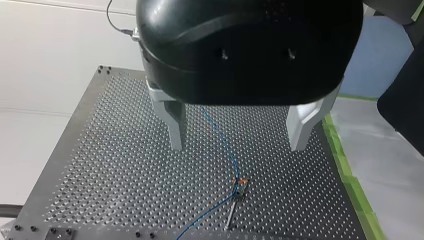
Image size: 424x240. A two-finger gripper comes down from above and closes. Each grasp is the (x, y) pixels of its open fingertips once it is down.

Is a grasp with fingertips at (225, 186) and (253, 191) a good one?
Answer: Yes

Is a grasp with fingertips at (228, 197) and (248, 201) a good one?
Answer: No

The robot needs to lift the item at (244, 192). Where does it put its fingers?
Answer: [[225, 183], [253, 198]]

